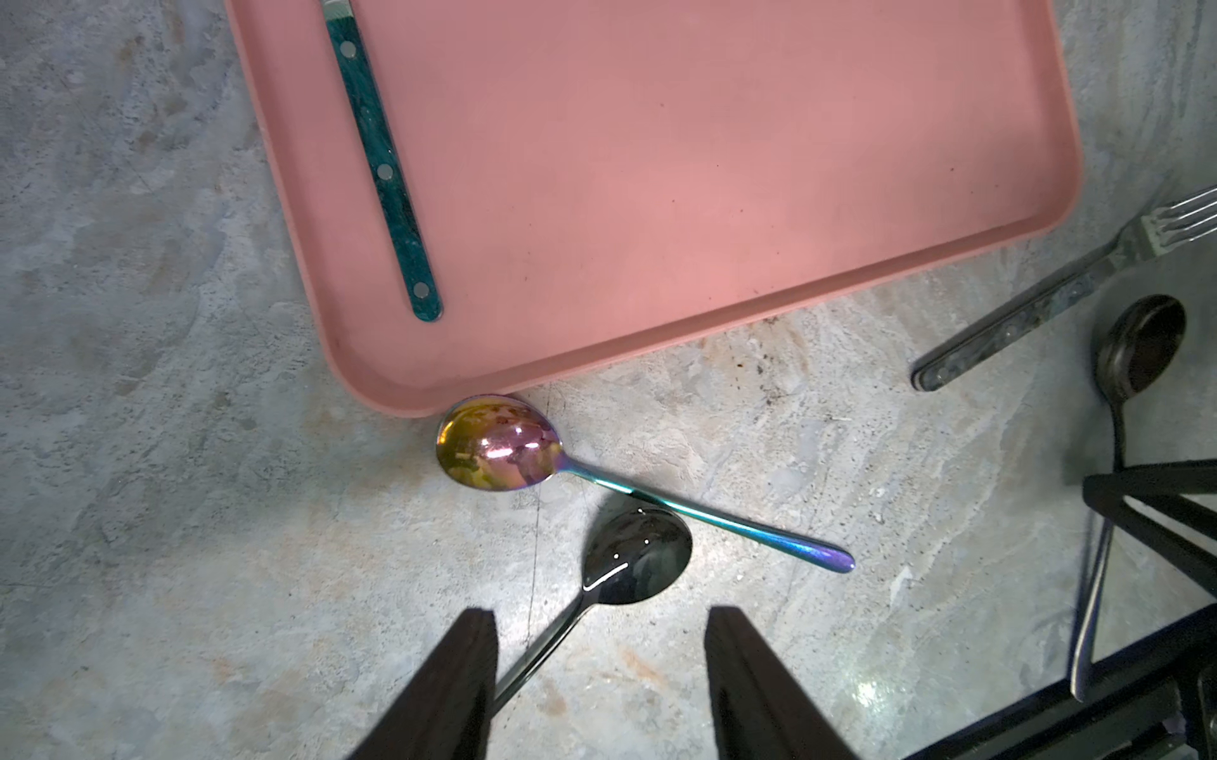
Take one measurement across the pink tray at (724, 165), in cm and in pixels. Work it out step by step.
Real size: about 38.2 cm
Edges: (284, 209), (1070, 209)
Size in the image = 1070 - 284 = 786 px
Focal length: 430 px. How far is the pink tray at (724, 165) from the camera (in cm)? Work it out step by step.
Distance from the camera = focal length * real size / size in the image = 430 * 38.2 / 786 = 20.9 cm
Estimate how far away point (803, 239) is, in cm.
21.2
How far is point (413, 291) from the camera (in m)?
0.180
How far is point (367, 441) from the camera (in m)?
0.182
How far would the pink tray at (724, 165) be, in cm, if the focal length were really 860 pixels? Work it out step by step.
Distance from the camera = focal length * real size / size in the image = 860 * 38.2 / 786 = 41.8 cm
